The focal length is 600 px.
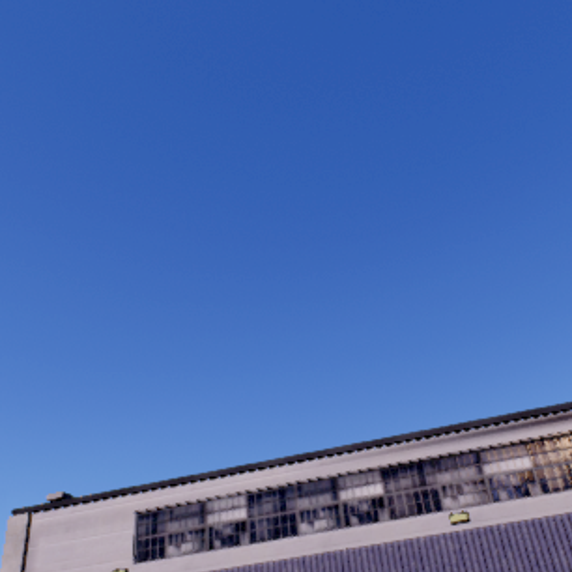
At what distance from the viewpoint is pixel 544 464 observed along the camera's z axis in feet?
48.7

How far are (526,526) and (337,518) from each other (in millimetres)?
4763

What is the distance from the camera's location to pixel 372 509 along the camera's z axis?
50.6ft

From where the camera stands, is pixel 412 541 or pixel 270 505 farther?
pixel 270 505

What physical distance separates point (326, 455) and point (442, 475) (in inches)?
125

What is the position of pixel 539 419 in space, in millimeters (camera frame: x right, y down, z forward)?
(6710, 3709, 15392)

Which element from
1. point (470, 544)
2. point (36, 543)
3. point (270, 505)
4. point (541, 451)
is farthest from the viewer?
point (36, 543)

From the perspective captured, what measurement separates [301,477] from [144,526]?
4.89m

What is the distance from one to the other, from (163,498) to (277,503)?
348 cm

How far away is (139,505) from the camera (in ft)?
56.5

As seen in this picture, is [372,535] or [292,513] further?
[292,513]

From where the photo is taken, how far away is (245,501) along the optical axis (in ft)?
54.2

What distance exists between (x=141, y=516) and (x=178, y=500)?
128 cm

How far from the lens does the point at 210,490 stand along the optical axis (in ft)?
55.3

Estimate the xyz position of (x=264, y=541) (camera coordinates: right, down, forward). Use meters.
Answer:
(-0.58, 7.13, 15.73)

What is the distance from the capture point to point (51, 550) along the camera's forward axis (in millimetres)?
17192

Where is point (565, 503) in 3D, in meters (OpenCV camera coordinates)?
(6.86, 5.49, 14.06)

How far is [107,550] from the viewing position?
16700 millimetres

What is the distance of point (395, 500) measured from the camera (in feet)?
50.5

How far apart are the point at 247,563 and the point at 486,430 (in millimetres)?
7323

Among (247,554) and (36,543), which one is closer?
(247,554)

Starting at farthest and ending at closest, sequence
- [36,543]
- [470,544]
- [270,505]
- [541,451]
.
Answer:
[36,543], [270,505], [541,451], [470,544]

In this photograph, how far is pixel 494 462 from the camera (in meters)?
15.2
